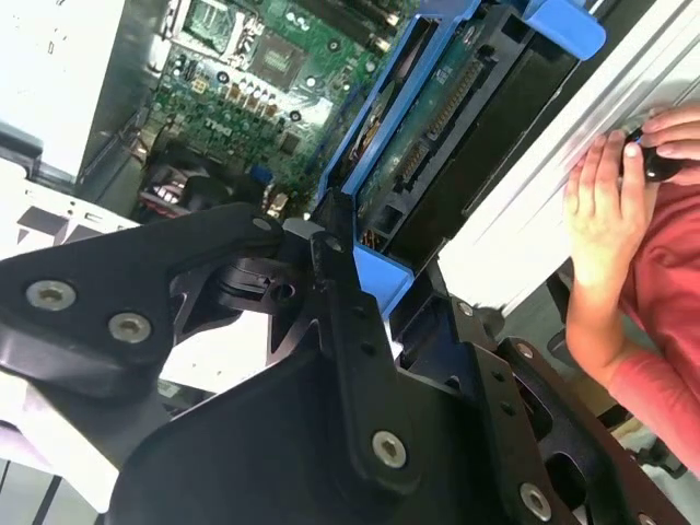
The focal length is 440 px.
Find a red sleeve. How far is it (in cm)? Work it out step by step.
Position in the image: (648, 385)
Endpoints: (651, 428), (689, 388)
Span in pixels = √((689 − 651)² + (428 − 388)²) = 55 px
True span ≈ 8.3 cm
Distance = focal length × true span / span in pixels = 440 × 8.3 / 55 = 66.4 cm
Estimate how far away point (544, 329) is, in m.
1.025
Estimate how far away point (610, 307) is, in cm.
60.0
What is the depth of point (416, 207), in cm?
12.8
